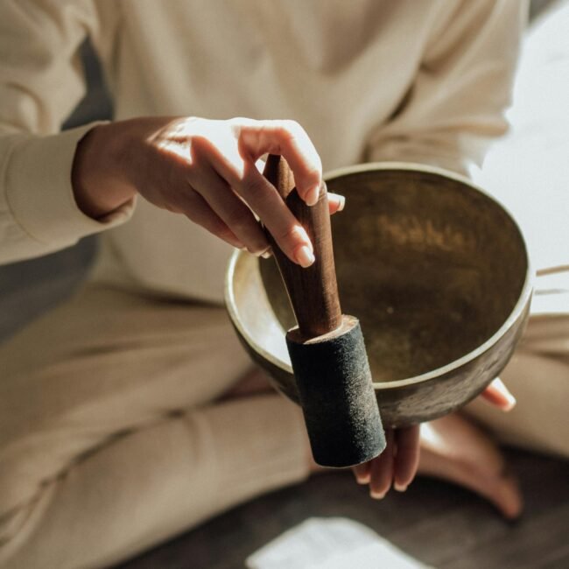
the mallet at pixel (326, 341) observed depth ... 0.690 m
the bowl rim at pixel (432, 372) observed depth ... 0.707 m
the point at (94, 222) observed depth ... 0.837 m
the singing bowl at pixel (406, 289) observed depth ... 0.891 m
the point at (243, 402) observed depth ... 1.094 m
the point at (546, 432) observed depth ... 1.065 m
